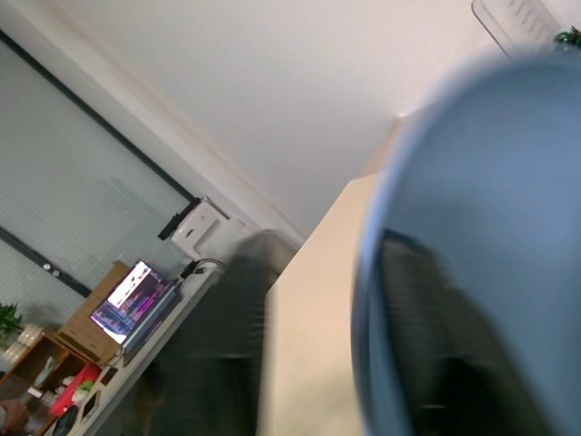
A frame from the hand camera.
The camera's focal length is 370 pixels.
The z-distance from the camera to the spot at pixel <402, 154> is 98 millimeters.
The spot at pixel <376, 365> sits 83 millimeters from the camera.
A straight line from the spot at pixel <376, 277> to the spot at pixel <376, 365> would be 20 millimeters long.
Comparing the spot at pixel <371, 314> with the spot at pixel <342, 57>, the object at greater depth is the spot at pixel <342, 57>.
